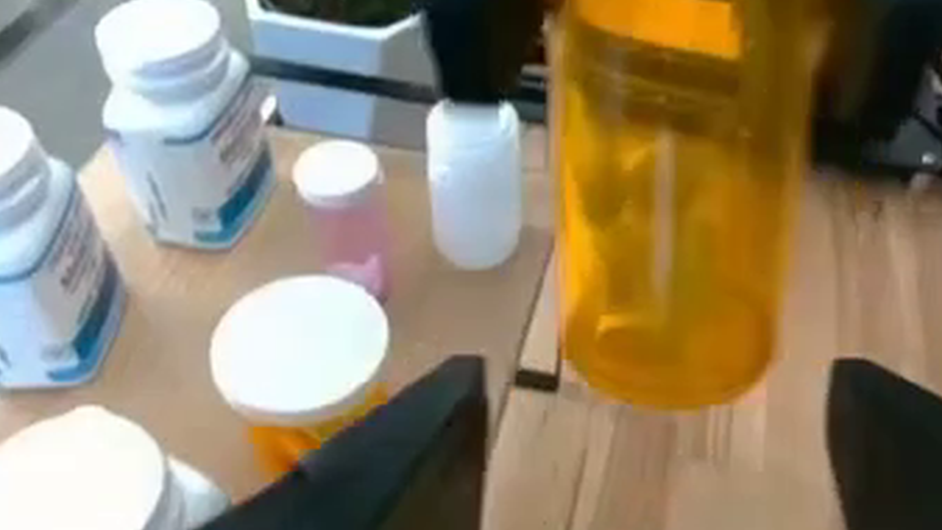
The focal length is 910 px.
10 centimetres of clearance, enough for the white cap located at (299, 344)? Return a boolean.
true
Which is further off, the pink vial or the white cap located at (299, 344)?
the pink vial
